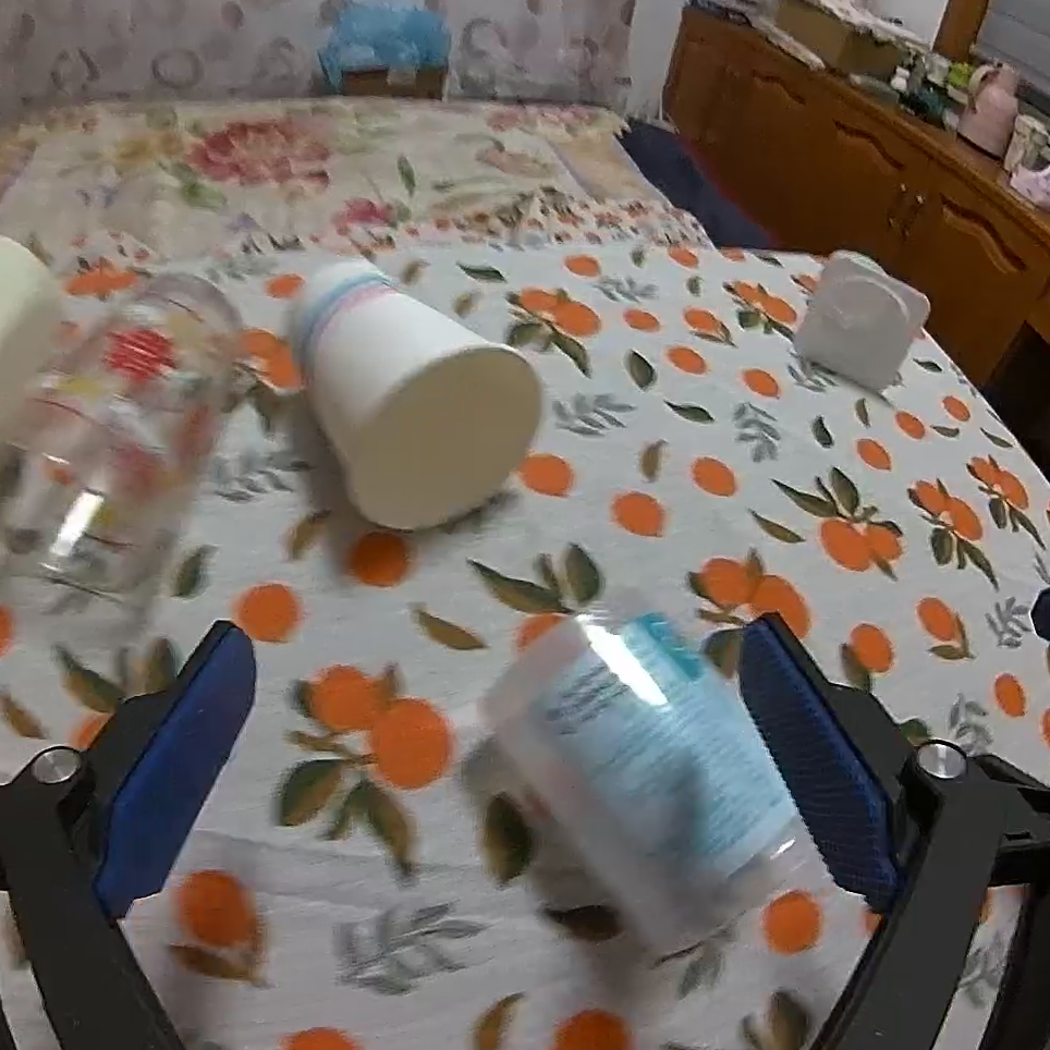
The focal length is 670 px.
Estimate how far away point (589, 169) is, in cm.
118.5
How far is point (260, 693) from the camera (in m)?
0.179
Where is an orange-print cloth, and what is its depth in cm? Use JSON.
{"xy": [369, 929], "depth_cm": 13.7}
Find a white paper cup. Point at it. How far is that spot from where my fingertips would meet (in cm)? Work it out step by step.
Where the fingertips would meet: pixel (496, 616), depth ≈ 13.1 cm
White paper cup: pixel (430, 413), depth ≈ 19.7 cm
Ahead = object depth - fingertip depth = 19.7 - 13.1 = 6.6 cm
Right of the fingertips ≈ -2.0 cm
Down from the fingertips ≈ -4.3 cm
Distance = √(ahead² + right² + down²) = √(6.6² + (-2.0)² + (-4.3)²) = 8.1 cm
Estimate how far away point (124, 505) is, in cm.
16.6
